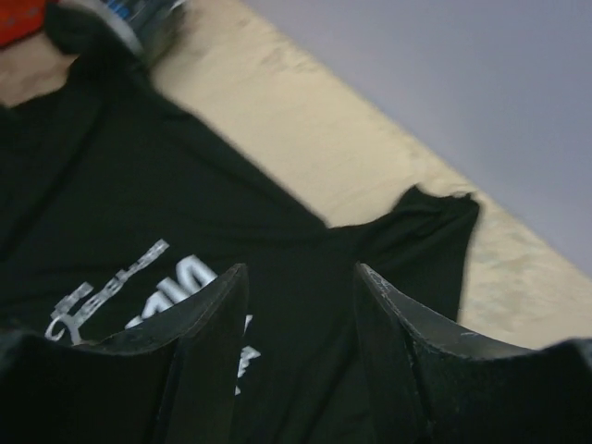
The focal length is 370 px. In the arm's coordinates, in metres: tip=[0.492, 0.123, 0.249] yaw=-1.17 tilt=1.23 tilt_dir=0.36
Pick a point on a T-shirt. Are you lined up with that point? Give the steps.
T-shirt: pixel (130, 203)
Going straight down, the gripper lands at: (275, 324)
Gap right in the picture ~ -0.162 m
Gap up in the picture ~ 0.124 m
Picture right, in the arm's axes = (cos(yaw), sin(yaw)) = (cos(-1.17), sin(-1.17)) = (0.390, -0.921)
Picture up, in the arm's axes = (-sin(yaw), cos(yaw)) = (0.921, 0.390)
Move = gap right * picture right + gap up * picture up = -0.162 * (0.390, -0.921) + 0.124 * (0.921, 0.390) = (0.051, 0.198) m
New position = tip + move = (0.492, 0.123) + (0.051, 0.198) = (0.543, 0.321) m
Distance to move = sqrt(0.051**2 + 0.198**2) = 0.204 m
Lined up (within 0.02 m)? 0.204 >= 0.02, so no
